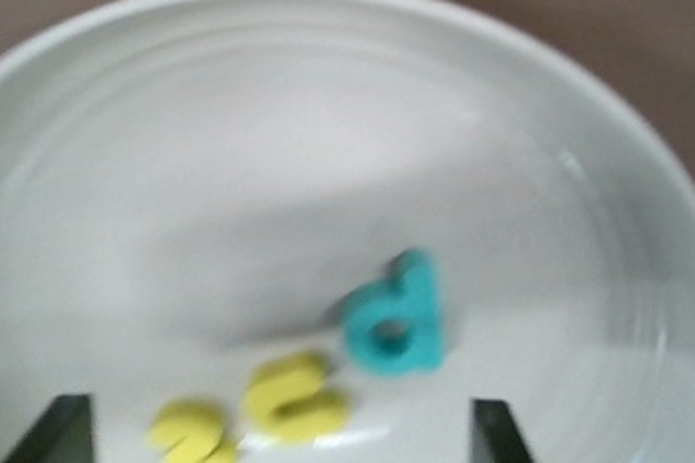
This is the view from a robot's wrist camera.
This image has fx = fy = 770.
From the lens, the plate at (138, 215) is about 184 mm away.
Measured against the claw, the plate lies left.
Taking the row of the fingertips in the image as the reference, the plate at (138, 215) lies above it.
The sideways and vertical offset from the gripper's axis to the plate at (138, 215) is 37 mm left and 41 mm up.
